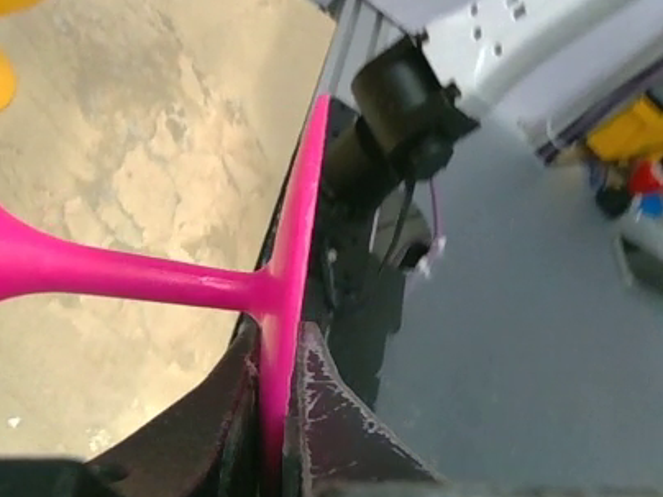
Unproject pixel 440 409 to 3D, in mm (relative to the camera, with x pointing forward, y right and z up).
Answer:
(535, 82, -120)

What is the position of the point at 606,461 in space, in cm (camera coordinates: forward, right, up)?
(62.4, 24.0, -18.6)

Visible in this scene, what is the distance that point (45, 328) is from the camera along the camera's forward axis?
15.49 inches

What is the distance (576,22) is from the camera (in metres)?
0.437

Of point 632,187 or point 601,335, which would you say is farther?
point 632,187

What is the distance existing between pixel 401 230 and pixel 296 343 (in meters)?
0.482

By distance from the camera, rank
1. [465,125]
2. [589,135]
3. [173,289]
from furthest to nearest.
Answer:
[589,135], [465,125], [173,289]

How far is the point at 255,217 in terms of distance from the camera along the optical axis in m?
0.533

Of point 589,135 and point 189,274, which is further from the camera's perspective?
point 589,135

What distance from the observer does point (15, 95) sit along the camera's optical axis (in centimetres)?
45.6

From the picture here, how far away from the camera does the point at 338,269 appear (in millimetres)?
538

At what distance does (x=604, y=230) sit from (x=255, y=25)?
48.3 centimetres

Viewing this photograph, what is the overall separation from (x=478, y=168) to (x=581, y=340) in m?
0.203

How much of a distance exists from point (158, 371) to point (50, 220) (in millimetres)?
114

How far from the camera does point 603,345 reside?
716 millimetres

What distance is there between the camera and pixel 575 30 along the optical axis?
17.41 inches

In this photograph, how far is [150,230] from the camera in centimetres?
46.9

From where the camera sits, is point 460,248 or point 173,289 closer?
point 173,289

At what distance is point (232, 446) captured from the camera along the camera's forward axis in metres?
0.085

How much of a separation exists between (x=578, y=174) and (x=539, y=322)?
291mm

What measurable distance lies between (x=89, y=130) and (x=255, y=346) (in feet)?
1.291

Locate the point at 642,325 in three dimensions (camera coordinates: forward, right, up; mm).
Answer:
(788, 345, -85)

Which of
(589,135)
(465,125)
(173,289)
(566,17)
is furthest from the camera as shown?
(589,135)
